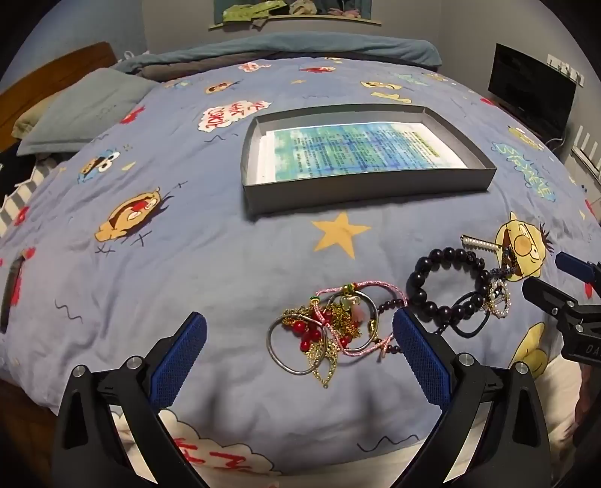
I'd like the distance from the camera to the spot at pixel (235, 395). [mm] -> It's about 142 millimetres away.
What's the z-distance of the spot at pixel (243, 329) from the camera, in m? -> 0.167 metres.
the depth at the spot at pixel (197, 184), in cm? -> The camera is 25.8 centimetres from the spot at pixel (197, 184).
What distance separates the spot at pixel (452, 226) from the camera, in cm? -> I'd estimate 19.6 centimetres.
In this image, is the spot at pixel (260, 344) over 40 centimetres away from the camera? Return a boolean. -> False
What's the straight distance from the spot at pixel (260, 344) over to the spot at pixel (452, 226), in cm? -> Roughly 20.9 centimetres.
